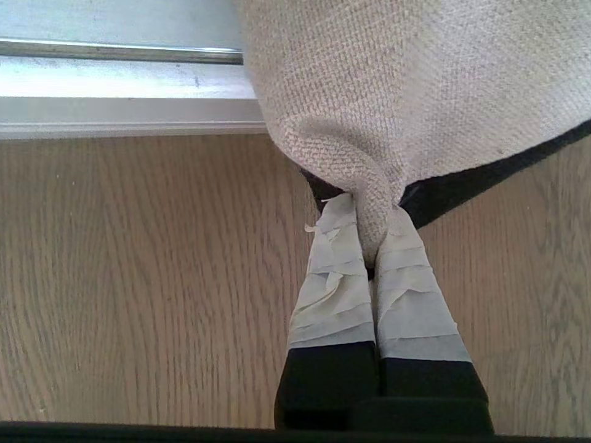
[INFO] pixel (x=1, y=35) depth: 0.190 m.
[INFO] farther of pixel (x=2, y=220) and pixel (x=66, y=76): Pixel (x=2, y=220).
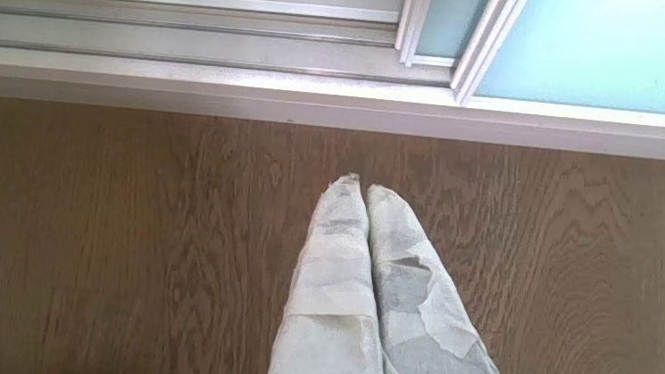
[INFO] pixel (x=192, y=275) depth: 0.622 m.
